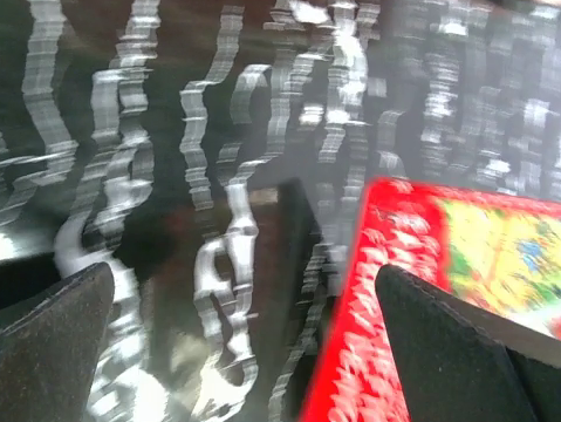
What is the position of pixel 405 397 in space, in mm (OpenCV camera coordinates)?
(35, 52, 128)

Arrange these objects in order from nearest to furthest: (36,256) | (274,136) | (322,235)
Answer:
(36,256) → (274,136) → (322,235)

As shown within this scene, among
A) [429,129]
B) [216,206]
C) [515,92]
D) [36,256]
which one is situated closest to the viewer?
[36,256]

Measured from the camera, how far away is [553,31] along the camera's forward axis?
455mm

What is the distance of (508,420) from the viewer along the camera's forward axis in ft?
0.26

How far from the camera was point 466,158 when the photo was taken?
33.7 centimetres

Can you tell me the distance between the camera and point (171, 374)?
0.17 m

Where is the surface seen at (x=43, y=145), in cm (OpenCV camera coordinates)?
(-7.2, -2.0, 13.4)

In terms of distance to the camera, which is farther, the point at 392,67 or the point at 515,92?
the point at 515,92

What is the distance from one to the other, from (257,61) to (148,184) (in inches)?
2.86

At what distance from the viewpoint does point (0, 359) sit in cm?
7.9

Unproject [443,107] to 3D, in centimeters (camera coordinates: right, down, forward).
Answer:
(10.7, -6.8, 30.8)

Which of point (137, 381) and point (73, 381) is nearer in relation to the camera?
point (73, 381)

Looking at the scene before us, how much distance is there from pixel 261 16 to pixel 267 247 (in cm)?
9.8

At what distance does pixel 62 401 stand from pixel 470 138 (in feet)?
1.04

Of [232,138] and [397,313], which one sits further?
[232,138]

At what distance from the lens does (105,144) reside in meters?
0.15

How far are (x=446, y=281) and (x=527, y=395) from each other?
116 millimetres

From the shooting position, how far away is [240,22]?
185mm

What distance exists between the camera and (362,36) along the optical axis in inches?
9.53

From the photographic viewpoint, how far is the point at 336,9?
22.6cm

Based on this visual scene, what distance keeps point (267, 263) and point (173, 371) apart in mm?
61

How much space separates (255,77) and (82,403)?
0.14m
